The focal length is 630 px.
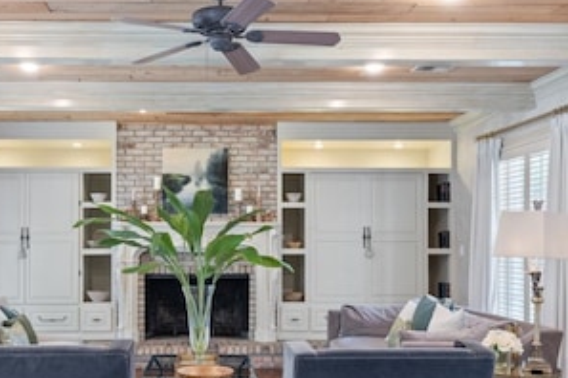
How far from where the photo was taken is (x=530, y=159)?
19.7 feet

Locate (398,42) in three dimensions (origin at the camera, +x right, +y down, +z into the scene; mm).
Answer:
(721, -936, 4356)

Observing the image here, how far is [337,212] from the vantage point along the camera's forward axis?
24.6 feet

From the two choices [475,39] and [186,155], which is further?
[186,155]

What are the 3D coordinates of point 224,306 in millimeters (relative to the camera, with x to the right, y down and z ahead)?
(-716, 1402, 7358)

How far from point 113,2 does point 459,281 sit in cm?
529

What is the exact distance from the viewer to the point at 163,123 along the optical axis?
724 cm

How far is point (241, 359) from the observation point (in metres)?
4.39

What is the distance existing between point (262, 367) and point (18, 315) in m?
2.83

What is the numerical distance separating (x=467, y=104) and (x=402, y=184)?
1.81 metres

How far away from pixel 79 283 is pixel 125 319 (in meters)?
0.68

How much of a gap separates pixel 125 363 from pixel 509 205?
4.95 m

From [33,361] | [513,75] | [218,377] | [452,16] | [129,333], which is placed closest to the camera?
[33,361]

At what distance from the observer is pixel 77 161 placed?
752 cm

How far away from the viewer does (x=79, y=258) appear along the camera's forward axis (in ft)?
22.9

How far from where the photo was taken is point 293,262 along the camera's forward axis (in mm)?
7636

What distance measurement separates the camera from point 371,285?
7.48 meters

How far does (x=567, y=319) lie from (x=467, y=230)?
7.96 ft

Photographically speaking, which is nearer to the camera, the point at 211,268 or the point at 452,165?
the point at 211,268

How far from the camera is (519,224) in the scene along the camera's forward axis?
13.1ft

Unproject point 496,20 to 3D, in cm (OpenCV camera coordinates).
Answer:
(131, -105, 433)

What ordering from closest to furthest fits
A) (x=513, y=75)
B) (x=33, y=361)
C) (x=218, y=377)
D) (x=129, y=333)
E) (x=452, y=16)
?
1. (x=33, y=361)
2. (x=218, y=377)
3. (x=452, y=16)
4. (x=513, y=75)
5. (x=129, y=333)

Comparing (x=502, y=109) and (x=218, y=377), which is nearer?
(x=218, y=377)
